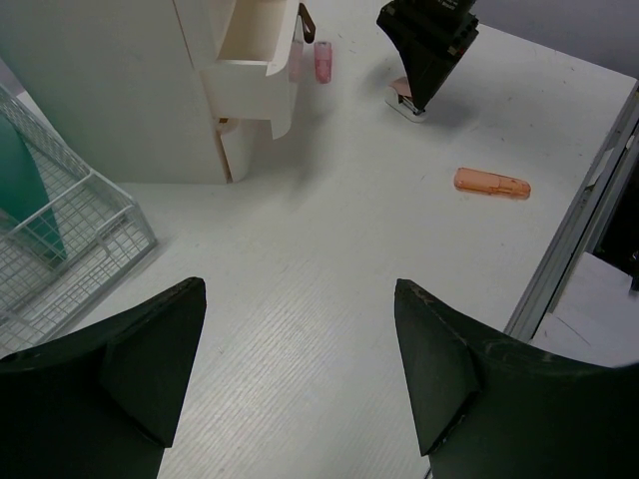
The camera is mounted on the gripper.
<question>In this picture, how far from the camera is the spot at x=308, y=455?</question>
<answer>12.6 in</answer>
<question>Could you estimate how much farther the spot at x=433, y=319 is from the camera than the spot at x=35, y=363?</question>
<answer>1.3 in</answer>
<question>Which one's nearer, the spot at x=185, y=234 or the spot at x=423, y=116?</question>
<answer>The spot at x=185, y=234</answer>
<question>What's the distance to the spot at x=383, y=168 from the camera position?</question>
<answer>18.9 in</answer>
